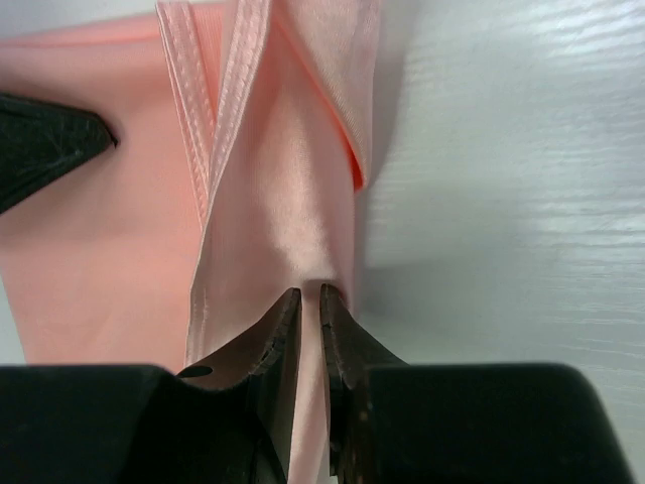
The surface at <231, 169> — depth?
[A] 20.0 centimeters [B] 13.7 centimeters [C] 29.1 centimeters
B
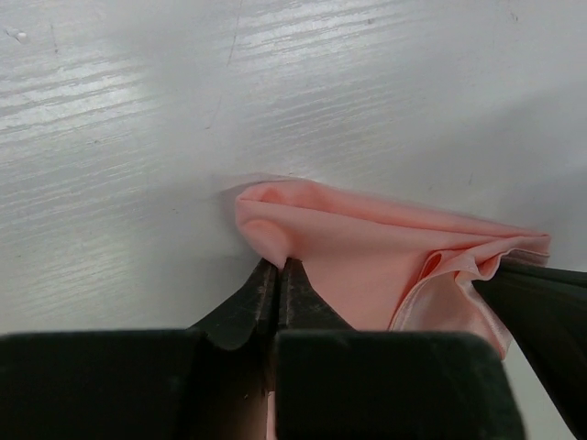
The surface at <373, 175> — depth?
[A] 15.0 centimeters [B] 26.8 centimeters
A
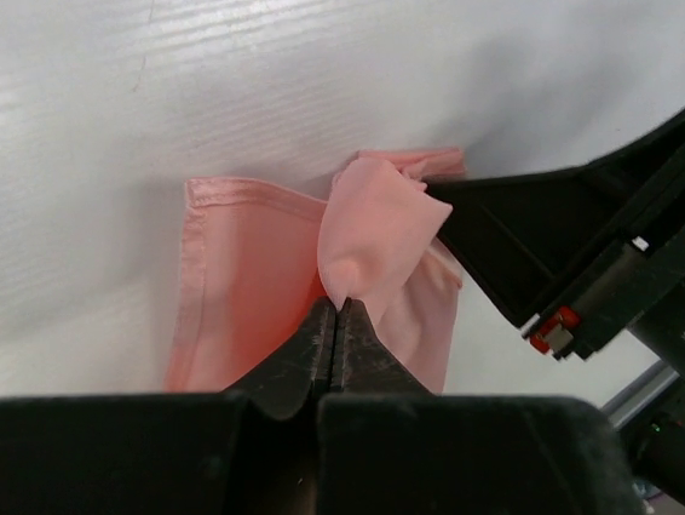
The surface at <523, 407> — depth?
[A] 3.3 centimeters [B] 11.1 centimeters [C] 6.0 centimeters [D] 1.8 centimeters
A
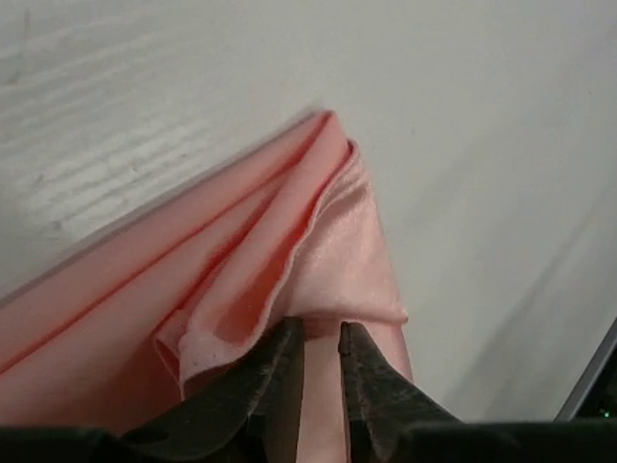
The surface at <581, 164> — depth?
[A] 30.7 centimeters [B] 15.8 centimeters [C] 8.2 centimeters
A
